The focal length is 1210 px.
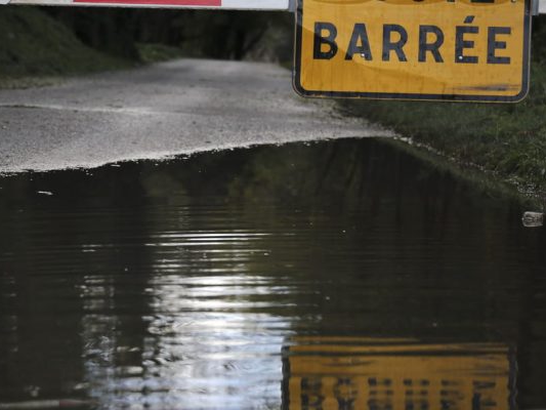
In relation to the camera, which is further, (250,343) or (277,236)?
(277,236)

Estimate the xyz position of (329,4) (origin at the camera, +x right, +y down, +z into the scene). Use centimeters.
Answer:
(43, -154, 933)

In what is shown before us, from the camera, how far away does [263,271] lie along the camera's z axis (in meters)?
7.23

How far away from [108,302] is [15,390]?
5.26 feet

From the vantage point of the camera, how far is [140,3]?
359 inches

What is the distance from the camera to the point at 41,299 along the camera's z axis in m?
6.36

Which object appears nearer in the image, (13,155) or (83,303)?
(83,303)

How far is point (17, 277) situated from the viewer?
22.8ft

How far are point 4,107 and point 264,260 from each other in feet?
49.9

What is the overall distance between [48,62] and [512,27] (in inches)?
1336

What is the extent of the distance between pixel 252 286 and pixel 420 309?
1016mm

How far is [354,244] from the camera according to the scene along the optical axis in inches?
324

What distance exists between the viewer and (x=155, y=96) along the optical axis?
27.3m

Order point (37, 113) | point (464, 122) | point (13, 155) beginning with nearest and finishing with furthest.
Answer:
point (13, 155) < point (464, 122) < point (37, 113)

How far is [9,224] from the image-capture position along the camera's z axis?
8.92 metres

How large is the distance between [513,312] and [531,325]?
0.28 meters

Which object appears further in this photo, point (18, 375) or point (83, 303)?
point (83, 303)

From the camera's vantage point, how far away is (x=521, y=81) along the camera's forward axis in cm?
943

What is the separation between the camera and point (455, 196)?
429 inches

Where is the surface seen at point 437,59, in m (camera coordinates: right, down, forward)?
(1.27, -1.12, 9.39)

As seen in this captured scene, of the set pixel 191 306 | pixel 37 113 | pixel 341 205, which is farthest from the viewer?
pixel 37 113

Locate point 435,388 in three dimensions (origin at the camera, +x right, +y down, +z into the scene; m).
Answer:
(0.64, 0.73, 4.80)

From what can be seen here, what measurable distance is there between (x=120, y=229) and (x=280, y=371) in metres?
3.98
